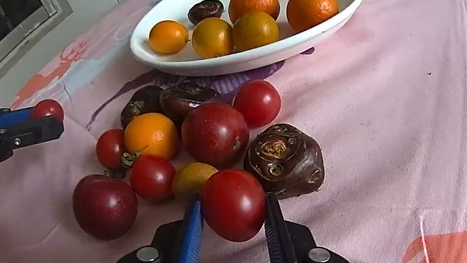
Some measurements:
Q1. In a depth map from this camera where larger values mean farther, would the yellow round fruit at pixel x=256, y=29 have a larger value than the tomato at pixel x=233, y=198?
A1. yes

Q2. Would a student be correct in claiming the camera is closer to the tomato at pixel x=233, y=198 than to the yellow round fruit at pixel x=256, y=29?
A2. yes

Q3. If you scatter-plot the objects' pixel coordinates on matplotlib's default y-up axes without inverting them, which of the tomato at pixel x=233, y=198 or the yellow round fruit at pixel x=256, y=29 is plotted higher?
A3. the tomato

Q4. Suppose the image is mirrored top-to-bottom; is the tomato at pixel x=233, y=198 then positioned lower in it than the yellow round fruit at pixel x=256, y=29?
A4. no

